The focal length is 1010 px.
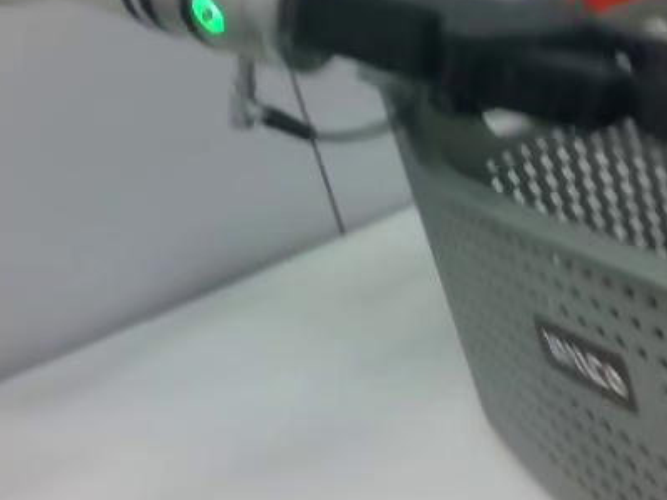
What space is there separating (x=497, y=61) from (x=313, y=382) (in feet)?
1.000

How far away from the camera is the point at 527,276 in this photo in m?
0.378

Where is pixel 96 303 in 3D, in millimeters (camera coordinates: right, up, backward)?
(-194, -44, -818)

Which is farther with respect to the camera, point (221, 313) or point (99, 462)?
point (221, 313)

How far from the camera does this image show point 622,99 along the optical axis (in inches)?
14.96

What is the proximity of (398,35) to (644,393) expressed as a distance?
0.533 ft

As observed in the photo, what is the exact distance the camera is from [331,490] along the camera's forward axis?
20.81 inches

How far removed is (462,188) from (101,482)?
325mm

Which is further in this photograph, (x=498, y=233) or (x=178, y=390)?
(x=178, y=390)

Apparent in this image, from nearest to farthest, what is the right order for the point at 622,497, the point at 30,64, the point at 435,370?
the point at 622,497, the point at 435,370, the point at 30,64

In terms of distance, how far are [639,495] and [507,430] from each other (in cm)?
12.1

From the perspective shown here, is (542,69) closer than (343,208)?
Yes

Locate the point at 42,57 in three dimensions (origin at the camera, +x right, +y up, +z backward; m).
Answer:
(-0.221, 0.146, -0.757)

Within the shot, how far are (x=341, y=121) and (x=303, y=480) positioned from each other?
1.251ft

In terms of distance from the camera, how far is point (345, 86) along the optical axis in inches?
33.05

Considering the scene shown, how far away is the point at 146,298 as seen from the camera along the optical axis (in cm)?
83.0

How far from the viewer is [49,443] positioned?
0.671 m

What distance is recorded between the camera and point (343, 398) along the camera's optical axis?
61.0cm

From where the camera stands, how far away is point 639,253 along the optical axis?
0.303 metres

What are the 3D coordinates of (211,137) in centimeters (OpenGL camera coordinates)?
(-9.9, 9.1, -81.4)

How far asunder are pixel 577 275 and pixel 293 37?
16.2cm

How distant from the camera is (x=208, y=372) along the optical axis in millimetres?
699

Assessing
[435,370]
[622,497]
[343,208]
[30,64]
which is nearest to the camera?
[622,497]
